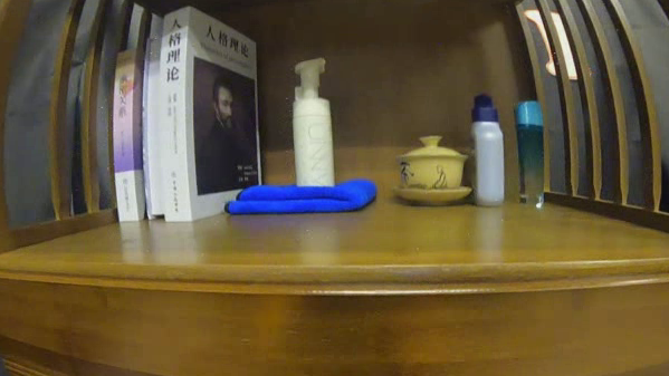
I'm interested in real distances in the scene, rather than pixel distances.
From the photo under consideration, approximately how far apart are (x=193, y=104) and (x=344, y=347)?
1.005 ft

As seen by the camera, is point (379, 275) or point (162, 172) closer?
point (379, 275)

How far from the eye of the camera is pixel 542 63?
1.413 ft

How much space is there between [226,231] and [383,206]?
17.5 cm

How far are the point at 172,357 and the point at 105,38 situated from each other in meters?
0.419

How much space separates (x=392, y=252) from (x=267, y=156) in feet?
1.204

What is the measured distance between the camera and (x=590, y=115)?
309mm

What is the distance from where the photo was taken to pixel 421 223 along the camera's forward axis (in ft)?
0.855

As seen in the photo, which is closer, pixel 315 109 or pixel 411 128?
pixel 315 109

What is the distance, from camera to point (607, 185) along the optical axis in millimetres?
297

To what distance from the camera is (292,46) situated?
50.7 cm

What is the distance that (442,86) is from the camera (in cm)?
48.7

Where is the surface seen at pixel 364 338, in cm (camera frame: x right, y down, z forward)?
(1.3, 7.1, 13.9)

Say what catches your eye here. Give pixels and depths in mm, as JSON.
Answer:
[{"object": "lidded cup", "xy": [433, 166], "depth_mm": 367}, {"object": "teal bottle", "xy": [529, 150], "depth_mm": 390}, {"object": "folded blue cloth", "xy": [305, 198], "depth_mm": 354}, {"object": "white pump bottle", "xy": [313, 125], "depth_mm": 402}]

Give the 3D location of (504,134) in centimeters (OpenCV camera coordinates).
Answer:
(23.8, -9.7, 47.8)

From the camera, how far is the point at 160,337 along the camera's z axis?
0.150 metres

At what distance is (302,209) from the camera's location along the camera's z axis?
13.54 inches

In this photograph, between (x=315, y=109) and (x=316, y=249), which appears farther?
(x=315, y=109)
